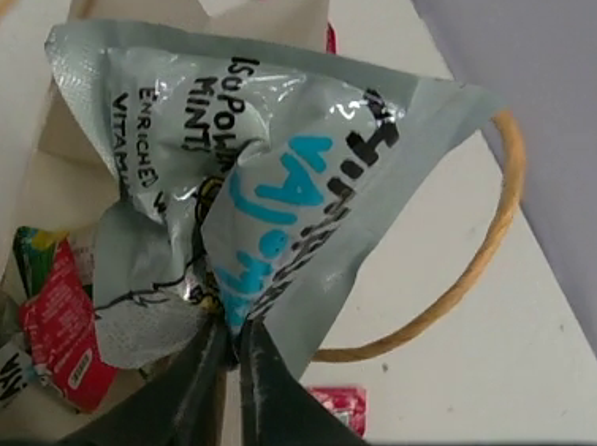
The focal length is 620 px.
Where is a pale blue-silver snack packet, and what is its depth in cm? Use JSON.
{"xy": [265, 162], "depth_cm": 11.6}
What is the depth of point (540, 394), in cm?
58.1
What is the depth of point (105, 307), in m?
0.144
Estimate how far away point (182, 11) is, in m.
0.216
